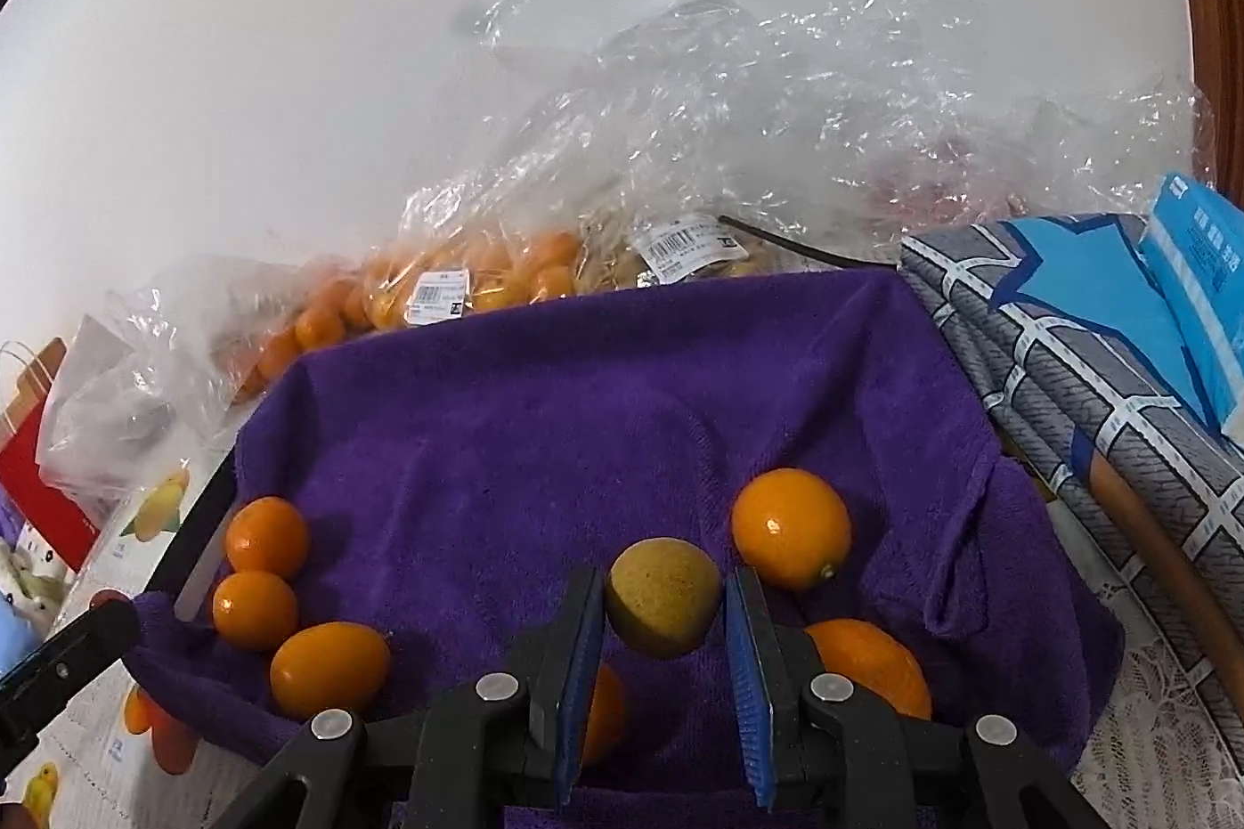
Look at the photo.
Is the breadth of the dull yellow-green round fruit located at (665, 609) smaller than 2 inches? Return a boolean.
True
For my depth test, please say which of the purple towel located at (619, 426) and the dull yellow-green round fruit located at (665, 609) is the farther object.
Of the purple towel located at (619, 426) and the dull yellow-green round fruit located at (665, 609), the one farther from the camera is the purple towel.
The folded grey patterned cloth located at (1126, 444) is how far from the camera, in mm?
The folded grey patterned cloth located at (1126, 444) is at a depth of 116 millimetres.
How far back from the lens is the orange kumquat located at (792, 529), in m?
Measured from the camera, the orange kumquat located at (792, 529) is 0.140 metres away.
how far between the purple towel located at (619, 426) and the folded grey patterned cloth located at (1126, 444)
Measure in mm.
The distance separating the purple towel located at (619, 426) and the folded grey patterned cloth located at (1126, 444) is roughly 183 millimetres.
